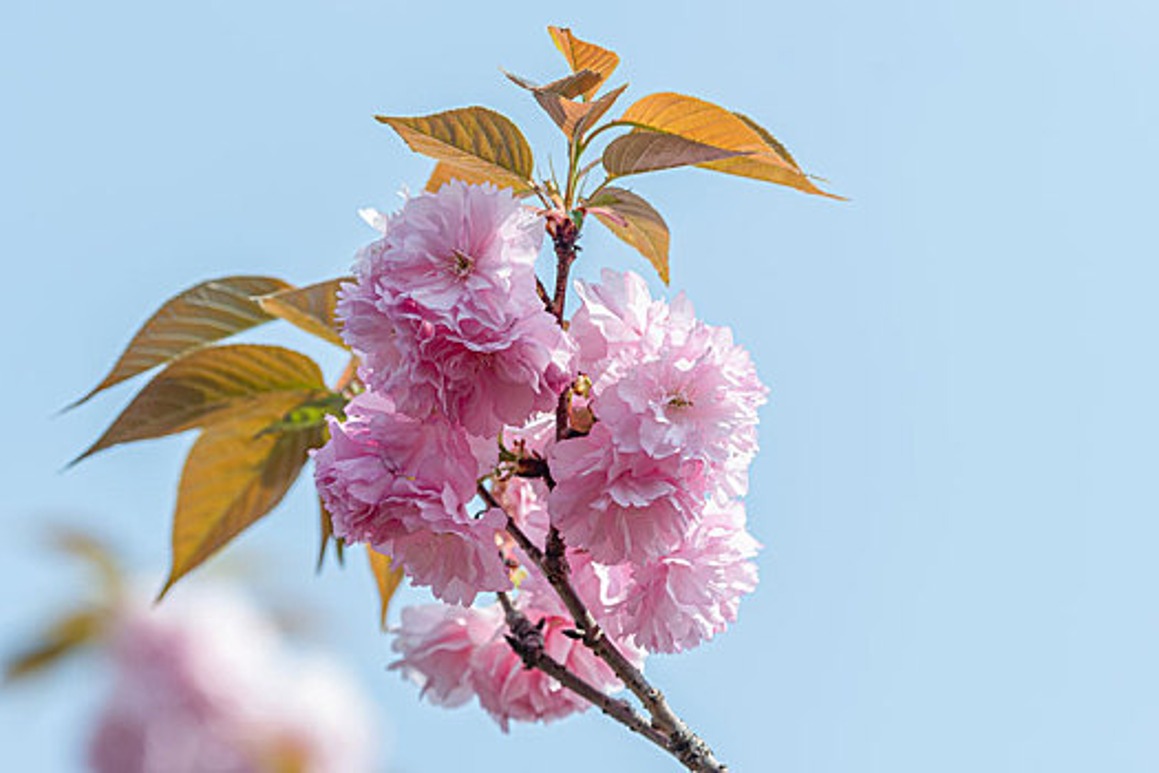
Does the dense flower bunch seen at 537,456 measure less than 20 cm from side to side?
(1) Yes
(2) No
1
